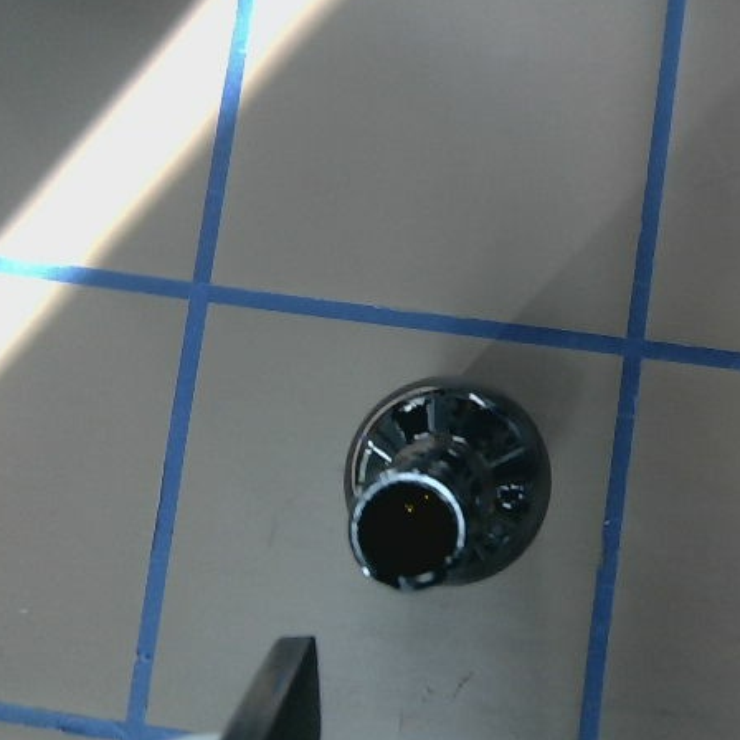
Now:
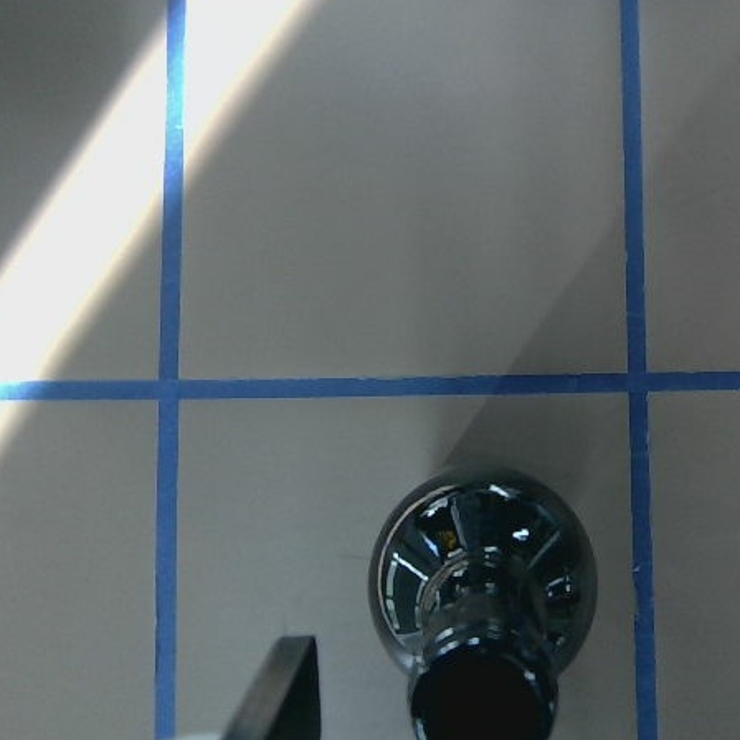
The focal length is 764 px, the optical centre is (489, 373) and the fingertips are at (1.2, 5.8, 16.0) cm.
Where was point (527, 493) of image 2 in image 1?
[503, 407]
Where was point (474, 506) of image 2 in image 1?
[450, 407]
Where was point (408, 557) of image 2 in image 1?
[382, 445]
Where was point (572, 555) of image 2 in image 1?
[531, 473]
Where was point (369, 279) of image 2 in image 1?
[395, 216]
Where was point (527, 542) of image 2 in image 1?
[493, 446]
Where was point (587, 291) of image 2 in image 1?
[598, 255]
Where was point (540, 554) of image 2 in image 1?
[502, 460]
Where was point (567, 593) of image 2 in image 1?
[518, 501]
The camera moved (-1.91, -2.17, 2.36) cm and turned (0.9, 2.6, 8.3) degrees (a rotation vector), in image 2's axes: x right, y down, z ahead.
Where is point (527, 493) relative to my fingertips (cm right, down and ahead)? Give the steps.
Same point in image 1: (503, 407)
Lens distortion: small
Without the rotation = (503, 407) rotated by (-0.9, -2.6, -8.3) degrees = (474, 419)
Shift in y = 419 − 493 = -74 px
Pixels from centre = 419 − 373 = 46 px
Depth = (focal length × move down − pixels from centre × move ahead) ÷ shift = (764 × (-2.17) − 46 × 2.36) ÷ (-74) = (-1657.88 − 108.56) ÷ (-74) = -1766.44 ÷ (-74) = 23.9 cm
Right of the camera = (x − centre x) × depth ÷ focal length = (527 − 489) × 23.9 ÷ 764 = 1.2 cm
Down from the camera = (y − centre y) × depth ÷ focal length = (493 − 373) × 23.9 ÷ 764 = 3.8 cm
From the fingertips = (right, down, depth) − fingertips = (1.2, 3.8, 23.9) − (1.2, 5.8, 16.0) = (0.0, -2.0, 7.9) cm
Between the fingers? no
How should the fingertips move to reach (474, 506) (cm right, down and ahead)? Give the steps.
Same point in image 1: (450, 407)
Lens distortion: small
Without the rotation = (450, 407) rotated by (-0.9, -2.6, -8.3) degrees = (421, 427)
Shift in y = 427 − 506 = -79 px
Pixels from centre = 427 − 373 = 54 px
Depth = (focal length × move down − pixels from centre × move ahead) ÷ shift = (764 × (-2.17) − 54 × 2.36) ÷ (-79) = (-1657.88 − 127.44) ÷ (-79) = -1785.32 ÷ (-79) = 22.6 cm
Right of the camera = (x − centre x) × depth ÷ focal length = (474 − 489) × 22.6 ÷ 764 = -0.4 cm
Down from the camera = (y − centre y) × depth ÷ focal length = (506 − 373) × 22.6 ÷ 764 = 3.9 cm
From the fingertips = (right, down, depth) − fingertips = (-0.4, 3.9, 22.6) − (1.2, 5.8, 16.0) = (-1.6, -1.9, 6.6) cm
Between the fingers? no
